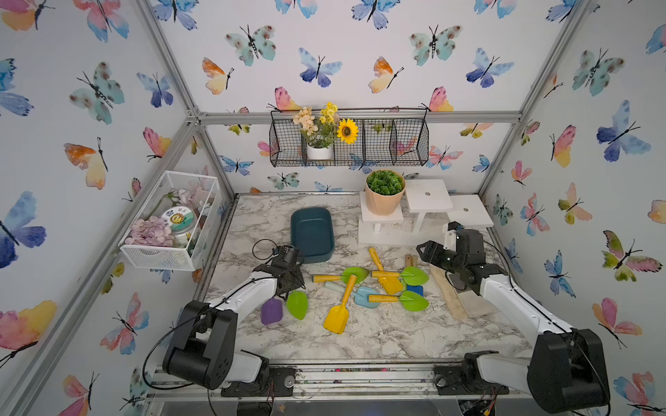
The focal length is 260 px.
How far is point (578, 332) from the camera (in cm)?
43.2
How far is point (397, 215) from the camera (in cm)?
95.1
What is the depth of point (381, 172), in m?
0.893
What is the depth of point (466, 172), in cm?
117.3
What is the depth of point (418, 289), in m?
0.932
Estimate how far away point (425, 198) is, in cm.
91.0
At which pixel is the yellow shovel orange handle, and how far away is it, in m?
(335, 320), 0.868 m
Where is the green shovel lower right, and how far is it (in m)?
(412, 300), 0.889 m
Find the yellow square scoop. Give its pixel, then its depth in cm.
(392, 285), 93.9 cm
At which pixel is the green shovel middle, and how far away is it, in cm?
(361, 274), 96.2 cm
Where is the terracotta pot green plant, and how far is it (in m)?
(384, 188), 0.856 m
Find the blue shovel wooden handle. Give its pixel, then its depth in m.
(411, 261), 0.981 m
